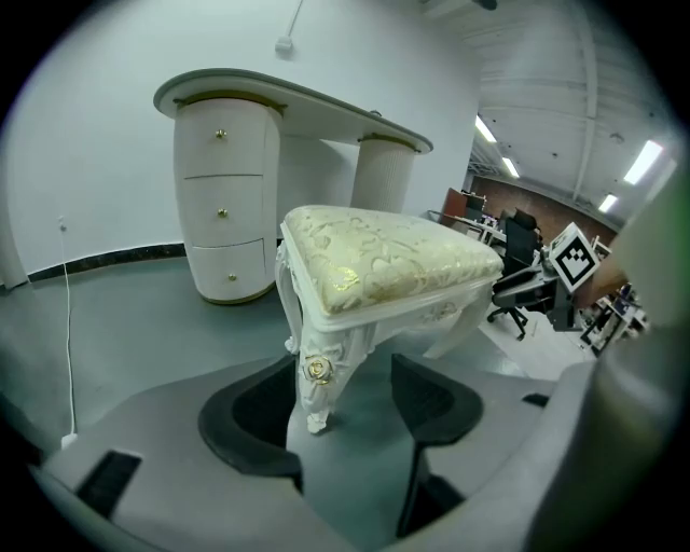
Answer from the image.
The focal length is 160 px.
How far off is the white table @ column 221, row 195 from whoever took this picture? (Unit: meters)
0.424
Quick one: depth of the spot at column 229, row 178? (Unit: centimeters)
41.8
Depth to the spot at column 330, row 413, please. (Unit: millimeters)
377
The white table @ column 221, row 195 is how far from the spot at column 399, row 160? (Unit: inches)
31.1
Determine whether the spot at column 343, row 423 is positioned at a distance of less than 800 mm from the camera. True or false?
true
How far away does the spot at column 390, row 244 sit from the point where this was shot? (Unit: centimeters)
16.7
